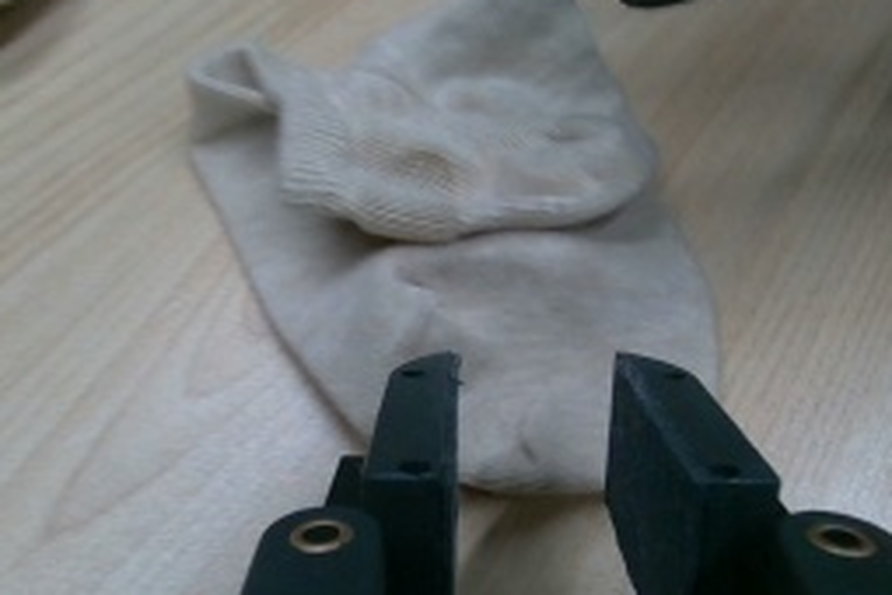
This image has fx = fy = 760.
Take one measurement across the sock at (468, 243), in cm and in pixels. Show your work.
True size ≈ 8.3 cm
Edge pixels: (276, 334), (656, 155)
Size in pixels = √((656 − 276)² + (334 − 155)²) = 420 px
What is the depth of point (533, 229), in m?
0.131
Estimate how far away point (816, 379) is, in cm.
13.8
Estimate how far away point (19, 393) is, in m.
0.129
